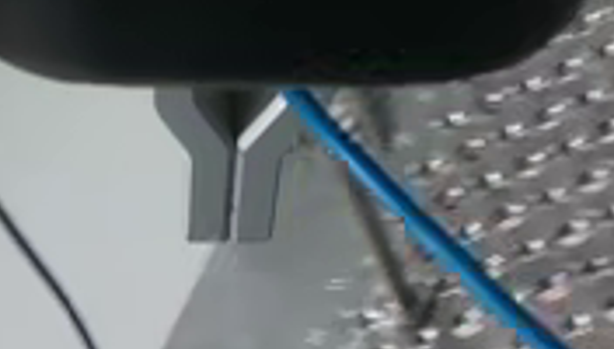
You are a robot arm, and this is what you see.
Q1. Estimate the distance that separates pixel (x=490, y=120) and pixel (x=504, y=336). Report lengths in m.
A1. 0.08 m

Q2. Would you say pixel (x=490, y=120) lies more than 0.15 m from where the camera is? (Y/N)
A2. Y

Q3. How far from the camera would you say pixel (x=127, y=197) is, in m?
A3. 1.24 m

